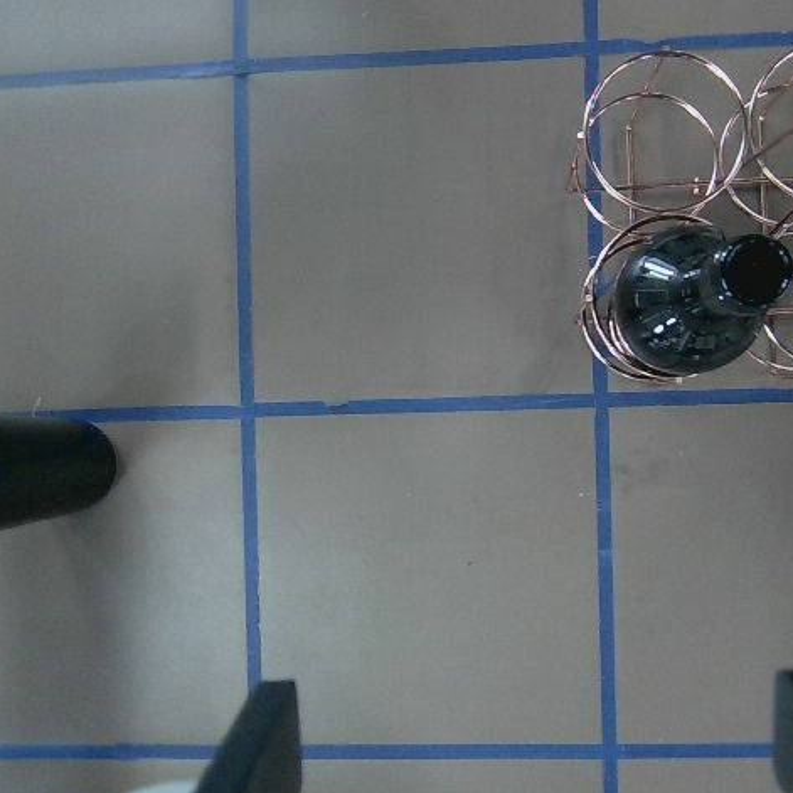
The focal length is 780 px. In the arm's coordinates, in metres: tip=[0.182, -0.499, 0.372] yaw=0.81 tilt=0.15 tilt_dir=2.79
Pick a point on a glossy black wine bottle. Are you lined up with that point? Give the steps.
Glossy black wine bottle: at (4, 472)
Where the gripper would land: (528, 514)
Error right in the picture ≈ -0.291 m
Error up in the picture ≈ 0.038 m
Picture right, in the arm's axes = (cos(yaw), sin(yaw)) = (cos(0.81), sin(0.81)) = (0.689, 0.724)
Picture up, in the arm's axes = (-sin(yaw), cos(yaw)) = (-0.724, 0.689)
Move = error right × picture right + error up × picture up = -0.291 × (0.689, 0.724) + 0.038 × (-0.724, 0.689) = (-0.228, -0.185) m
Target = tip + move = (0.182, -0.499) + (-0.228, -0.185) = (-0.046, -0.684) m
Length of the move = √((-0.228)² + (-0.185)²) = 0.294 m
Lined up (within 0.02 m)? 0.294 ≥ 0.02, so no
